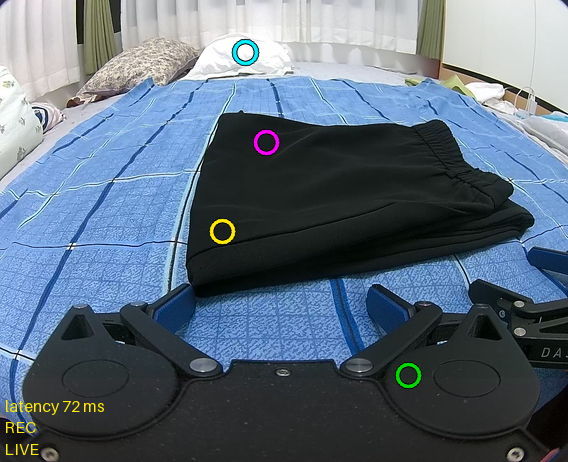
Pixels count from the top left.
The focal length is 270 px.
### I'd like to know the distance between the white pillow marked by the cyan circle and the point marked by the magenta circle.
91.1 cm

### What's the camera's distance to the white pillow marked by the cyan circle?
92.7 cm

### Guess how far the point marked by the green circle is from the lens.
5.1 cm

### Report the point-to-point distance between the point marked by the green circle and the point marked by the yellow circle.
13.2 cm

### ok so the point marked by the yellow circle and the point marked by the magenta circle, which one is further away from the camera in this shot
the point marked by the magenta circle

